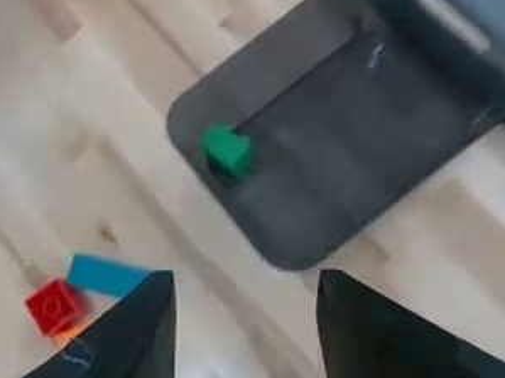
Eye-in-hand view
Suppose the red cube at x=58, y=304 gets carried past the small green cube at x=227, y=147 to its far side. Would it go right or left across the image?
Right.
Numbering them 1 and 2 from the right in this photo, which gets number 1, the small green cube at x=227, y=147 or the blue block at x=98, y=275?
The small green cube.
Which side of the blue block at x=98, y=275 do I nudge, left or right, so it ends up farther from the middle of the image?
Right.
